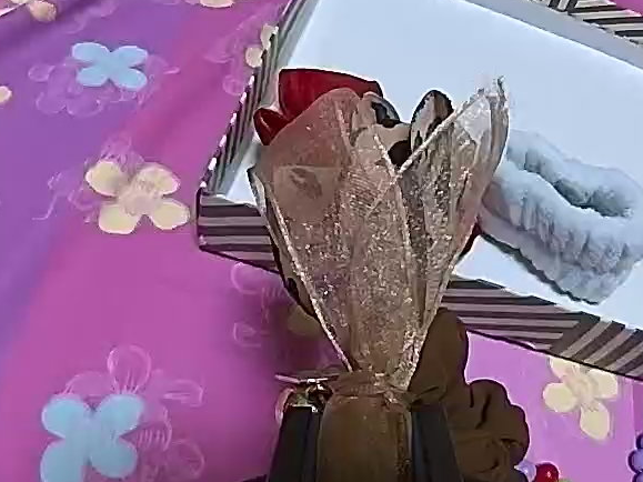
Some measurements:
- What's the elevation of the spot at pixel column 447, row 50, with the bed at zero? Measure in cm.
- 0.0 cm
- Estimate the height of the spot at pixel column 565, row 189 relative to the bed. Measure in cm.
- 4.1 cm
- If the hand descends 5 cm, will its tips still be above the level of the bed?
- yes
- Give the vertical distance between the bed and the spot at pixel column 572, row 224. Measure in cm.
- 4.5 cm
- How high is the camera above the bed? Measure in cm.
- 23.0 cm
